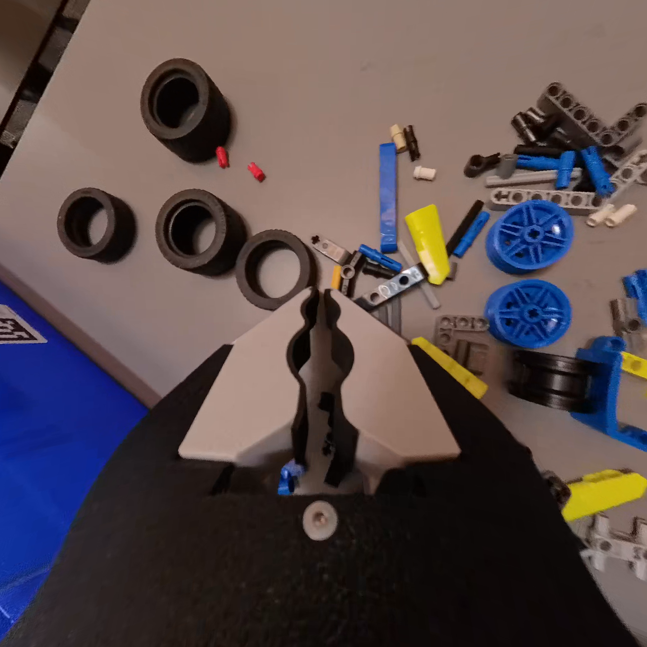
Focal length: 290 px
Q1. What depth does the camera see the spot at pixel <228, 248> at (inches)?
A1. That's 6.0 inches.

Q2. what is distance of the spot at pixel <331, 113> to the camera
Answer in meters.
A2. It's about 0.159 meters away.

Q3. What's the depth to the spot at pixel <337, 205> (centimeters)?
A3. I'd say 15.9 centimeters.

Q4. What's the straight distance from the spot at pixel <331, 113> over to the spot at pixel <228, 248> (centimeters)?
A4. About 9.4 centimeters apart.

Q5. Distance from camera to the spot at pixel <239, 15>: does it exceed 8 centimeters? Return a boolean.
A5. true

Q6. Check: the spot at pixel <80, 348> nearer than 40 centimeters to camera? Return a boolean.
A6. true

